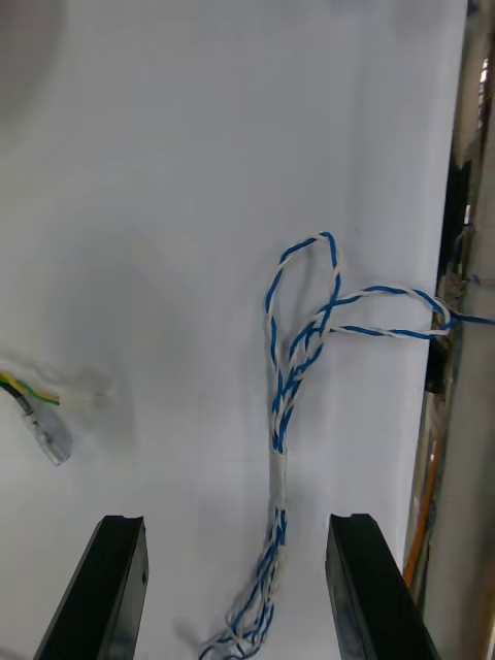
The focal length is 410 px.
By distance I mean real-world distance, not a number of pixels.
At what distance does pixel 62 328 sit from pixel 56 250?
21mm

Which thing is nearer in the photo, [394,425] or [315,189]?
[315,189]

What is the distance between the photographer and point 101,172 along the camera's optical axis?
0.099m

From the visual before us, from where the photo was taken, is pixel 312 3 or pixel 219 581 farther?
pixel 219 581

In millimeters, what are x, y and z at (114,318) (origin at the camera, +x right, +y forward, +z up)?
(-33, 109, 3)

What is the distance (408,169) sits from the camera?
101mm

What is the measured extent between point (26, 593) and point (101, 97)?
155mm

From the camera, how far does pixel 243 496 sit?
0.128 metres

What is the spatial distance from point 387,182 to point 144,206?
6.1cm

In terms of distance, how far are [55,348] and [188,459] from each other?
1.98 inches

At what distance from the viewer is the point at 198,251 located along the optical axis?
105 mm

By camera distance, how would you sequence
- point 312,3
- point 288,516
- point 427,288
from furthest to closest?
point 288,516 → point 427,288 → point 312,3

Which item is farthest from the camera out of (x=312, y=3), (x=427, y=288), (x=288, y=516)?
(x=288, y=516)

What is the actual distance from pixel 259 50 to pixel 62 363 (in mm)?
93

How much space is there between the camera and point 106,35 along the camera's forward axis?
0.296ft

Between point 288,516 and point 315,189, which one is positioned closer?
point 315,189

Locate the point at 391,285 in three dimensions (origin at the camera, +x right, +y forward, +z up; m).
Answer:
(0.041, 0.110, 0.012)

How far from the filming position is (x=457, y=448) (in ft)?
0.383

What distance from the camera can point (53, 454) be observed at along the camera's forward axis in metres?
0.119

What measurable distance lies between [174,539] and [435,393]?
0.308 ft

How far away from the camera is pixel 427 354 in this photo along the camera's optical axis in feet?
0.380

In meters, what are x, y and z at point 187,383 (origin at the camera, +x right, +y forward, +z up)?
(-0.015, 0.116, -0.015)

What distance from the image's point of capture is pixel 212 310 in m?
0.110
